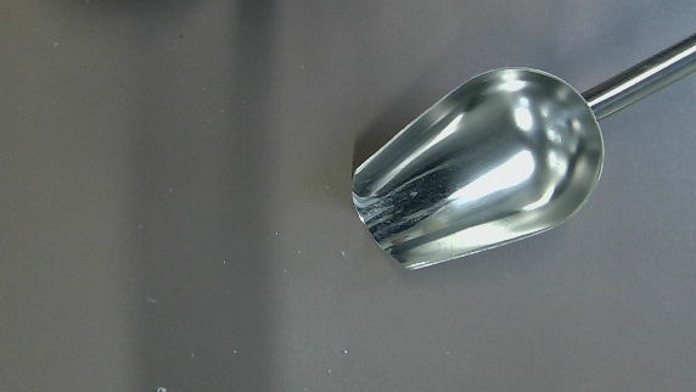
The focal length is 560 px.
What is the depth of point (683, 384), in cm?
36.1
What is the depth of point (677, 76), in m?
0.31
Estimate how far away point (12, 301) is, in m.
0.35
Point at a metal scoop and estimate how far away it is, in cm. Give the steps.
Position in the image: (492, 168)
Opposite edges: (534, 70), (577, 208)
Span in the image = sqrt((577 - 534)**2 + (208 - 70)**2) = 145 px
True span ~ 8.2 cm
Depth = focal length * true span / span in the image = 560 * 8.2 / 145 = 31.7 cm
